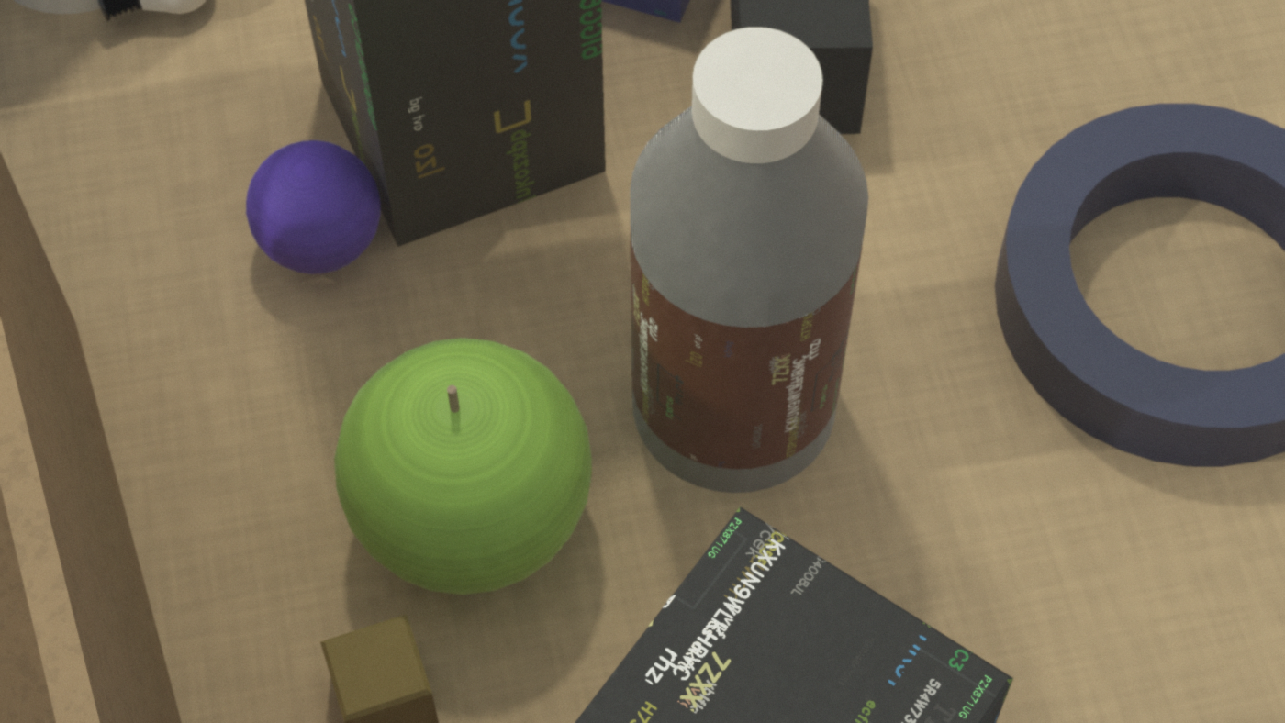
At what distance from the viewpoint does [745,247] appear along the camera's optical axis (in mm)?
522

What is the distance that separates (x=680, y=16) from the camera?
27.72 inches

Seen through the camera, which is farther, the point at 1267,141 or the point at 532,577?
the point at 1267,141

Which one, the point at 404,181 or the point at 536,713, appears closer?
the point at 536,713

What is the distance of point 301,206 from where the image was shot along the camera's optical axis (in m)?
0.627

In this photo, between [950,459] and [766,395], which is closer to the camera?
[766,395]

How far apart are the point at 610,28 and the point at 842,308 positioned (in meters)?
0.186

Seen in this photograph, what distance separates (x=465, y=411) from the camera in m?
0.562

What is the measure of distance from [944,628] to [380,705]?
15.7cm

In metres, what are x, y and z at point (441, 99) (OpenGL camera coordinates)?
(-0.057, 0.074, -0.612)

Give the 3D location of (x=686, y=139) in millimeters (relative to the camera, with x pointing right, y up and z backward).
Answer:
(10, 54, -522)

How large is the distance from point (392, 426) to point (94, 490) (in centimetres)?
7.7

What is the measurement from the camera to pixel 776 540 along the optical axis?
0.436 metres

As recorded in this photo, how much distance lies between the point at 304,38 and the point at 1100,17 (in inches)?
10.25

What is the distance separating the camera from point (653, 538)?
2.016 ft

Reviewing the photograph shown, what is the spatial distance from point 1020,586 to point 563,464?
13.7 cm

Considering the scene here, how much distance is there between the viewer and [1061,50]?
27.63 inches

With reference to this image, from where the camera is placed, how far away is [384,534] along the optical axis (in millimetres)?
566

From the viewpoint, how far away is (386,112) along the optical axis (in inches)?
23.87

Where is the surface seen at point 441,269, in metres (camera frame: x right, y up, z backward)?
(-0.061, 0.028, -0.660)

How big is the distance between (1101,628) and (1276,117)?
0.190 meters
